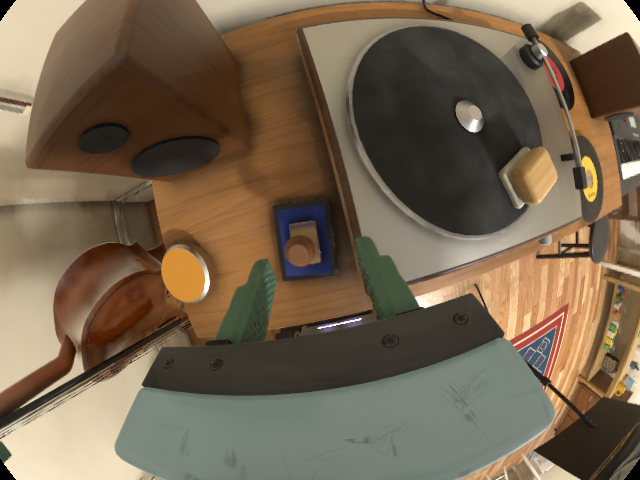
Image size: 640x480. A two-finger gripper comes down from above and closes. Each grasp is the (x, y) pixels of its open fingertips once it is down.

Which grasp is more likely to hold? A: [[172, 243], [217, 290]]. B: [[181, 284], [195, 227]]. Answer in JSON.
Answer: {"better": "A", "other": "finger_hits_object"}

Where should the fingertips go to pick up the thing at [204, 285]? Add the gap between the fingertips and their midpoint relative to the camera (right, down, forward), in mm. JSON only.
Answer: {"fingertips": [[176, 240], [205, 301]], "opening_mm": 90, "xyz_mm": [-173, 42, 276]}

